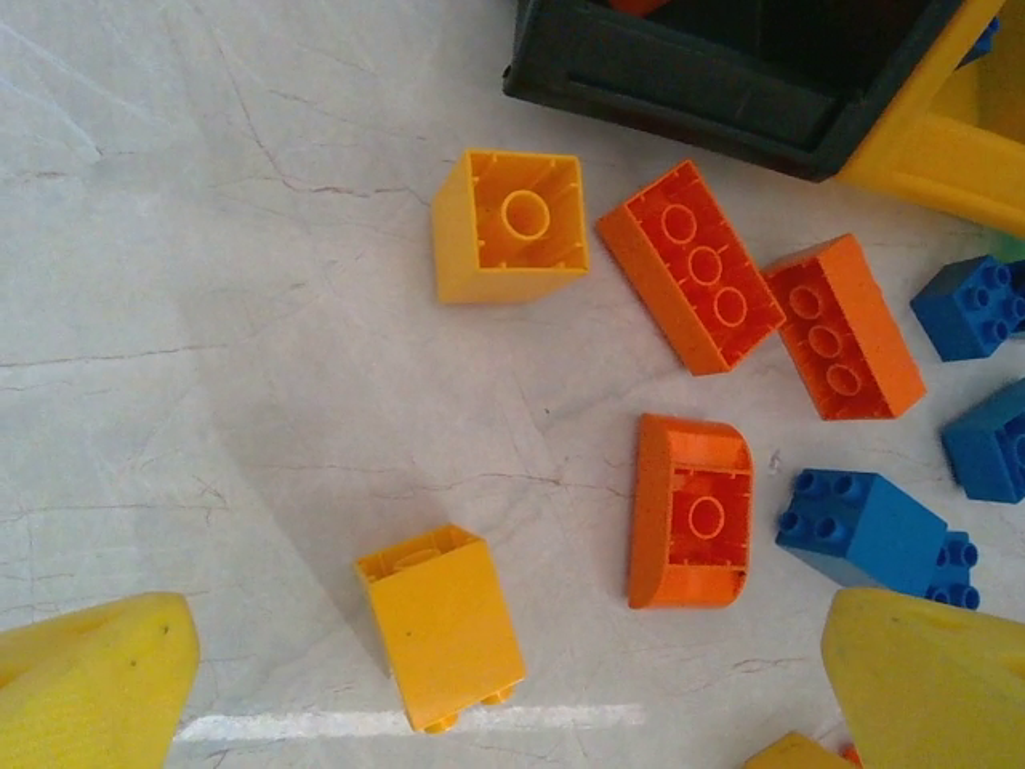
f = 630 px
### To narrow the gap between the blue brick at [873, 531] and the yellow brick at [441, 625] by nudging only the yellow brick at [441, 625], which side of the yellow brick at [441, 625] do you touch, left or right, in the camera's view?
Left.

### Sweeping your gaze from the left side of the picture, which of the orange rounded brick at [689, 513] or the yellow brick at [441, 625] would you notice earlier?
The yellow brick.

